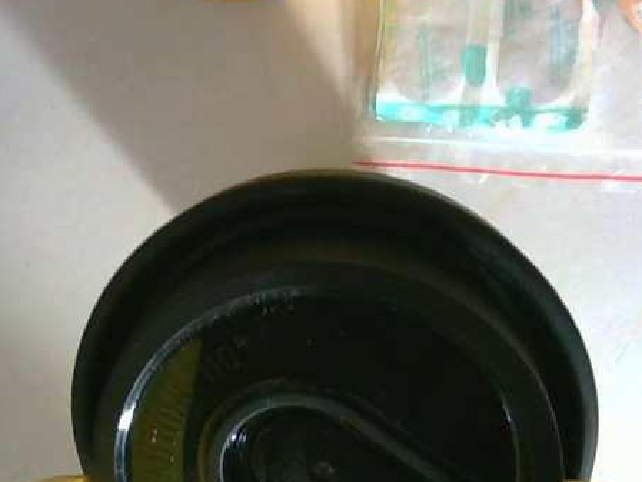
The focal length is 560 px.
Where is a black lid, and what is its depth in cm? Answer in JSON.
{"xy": [335, 408], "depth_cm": 8.1}
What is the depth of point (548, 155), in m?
0.180
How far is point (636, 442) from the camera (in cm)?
20.9
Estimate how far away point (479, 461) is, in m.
0.084
